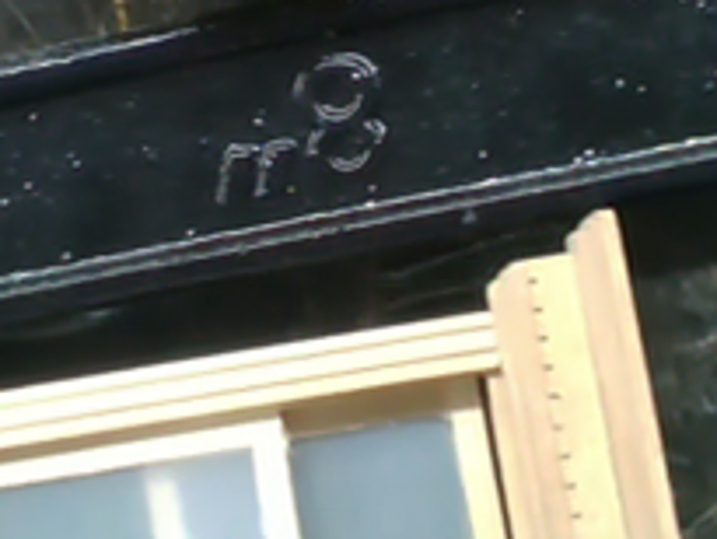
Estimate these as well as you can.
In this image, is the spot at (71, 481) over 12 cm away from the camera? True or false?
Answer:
True.
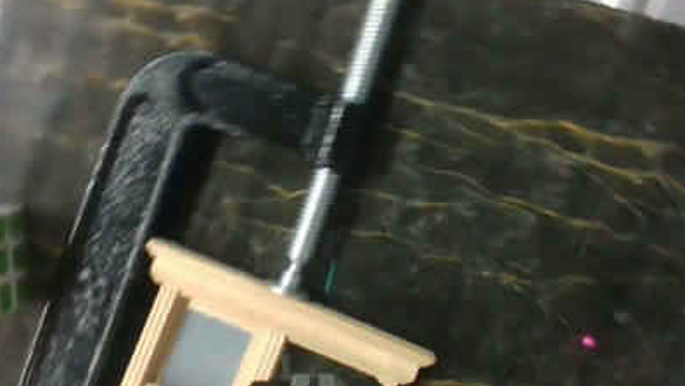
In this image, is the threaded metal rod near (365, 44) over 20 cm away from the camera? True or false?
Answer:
True.
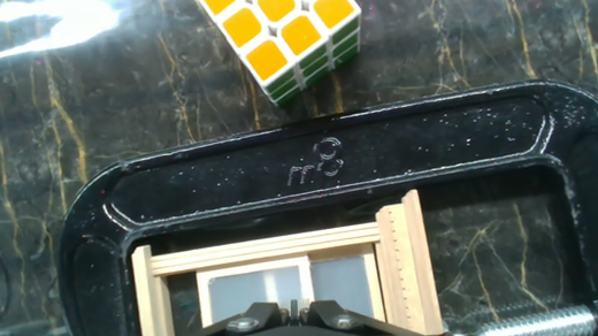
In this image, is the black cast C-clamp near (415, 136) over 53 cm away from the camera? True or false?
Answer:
False.
